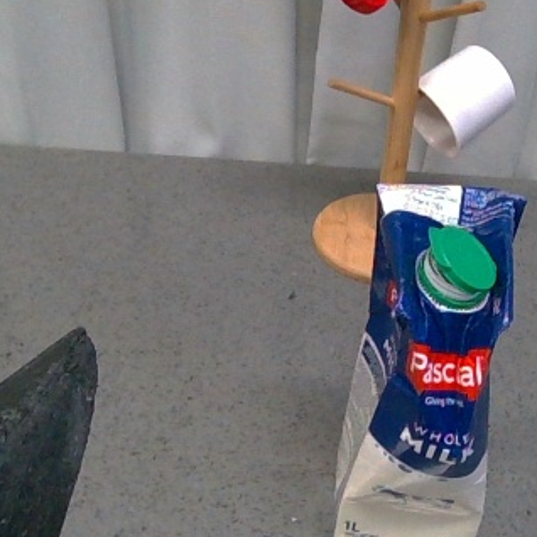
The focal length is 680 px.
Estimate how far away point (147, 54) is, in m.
0.68
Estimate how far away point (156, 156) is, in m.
0.73
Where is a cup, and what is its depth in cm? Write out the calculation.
Pixel: (466, 93)
Edges: (419, 133), (501, 62)
Apparent span = sqrt((501 - 419)**2 + (133 - 62)**2) = 108 px
Actual span ~ 8.6 cm
Depth = focal length * actual span / apparent span = 680 * 8.6 / 108 = 54.1 cm
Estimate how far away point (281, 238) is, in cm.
61.2
